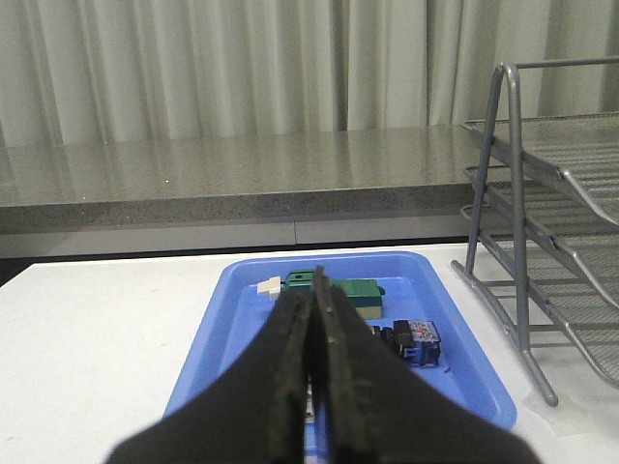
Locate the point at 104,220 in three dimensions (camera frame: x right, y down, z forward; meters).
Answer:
(-0.314, 0.016, 0.730)

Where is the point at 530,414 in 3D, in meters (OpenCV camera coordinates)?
(0.176, 0.163, 0.382)

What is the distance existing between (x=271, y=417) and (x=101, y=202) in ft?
2.38

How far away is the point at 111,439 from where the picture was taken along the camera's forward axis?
0.38m

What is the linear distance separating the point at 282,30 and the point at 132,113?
0.47m

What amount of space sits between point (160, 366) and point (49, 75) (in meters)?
1.10

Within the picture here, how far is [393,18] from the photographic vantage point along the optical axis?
3.951 feet

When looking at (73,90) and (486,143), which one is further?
(73,90)

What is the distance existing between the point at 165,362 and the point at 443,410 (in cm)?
46.1

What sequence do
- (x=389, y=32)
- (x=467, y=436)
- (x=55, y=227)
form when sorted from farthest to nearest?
(x=389, y=32) → (x=55, y=227) → (x=467, y=436)

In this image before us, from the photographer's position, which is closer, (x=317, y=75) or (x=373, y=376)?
(x=373, y=376)

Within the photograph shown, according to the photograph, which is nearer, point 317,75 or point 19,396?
point 19,396

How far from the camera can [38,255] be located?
0.76m

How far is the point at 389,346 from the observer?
17.32 inches

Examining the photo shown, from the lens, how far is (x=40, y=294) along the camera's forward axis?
64.4cm

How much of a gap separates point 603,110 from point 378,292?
1.09 m

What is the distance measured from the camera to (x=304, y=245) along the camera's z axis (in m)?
0.75

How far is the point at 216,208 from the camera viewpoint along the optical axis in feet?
2.36

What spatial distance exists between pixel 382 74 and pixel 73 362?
40.50 inches

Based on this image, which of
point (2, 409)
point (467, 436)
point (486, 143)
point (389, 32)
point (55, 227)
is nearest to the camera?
point (467, 436)

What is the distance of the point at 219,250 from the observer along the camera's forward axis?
29.55 inches

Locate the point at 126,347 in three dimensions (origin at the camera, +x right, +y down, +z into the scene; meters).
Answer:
(-0.196, 0.146, 0.508)

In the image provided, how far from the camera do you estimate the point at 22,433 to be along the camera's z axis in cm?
39.4
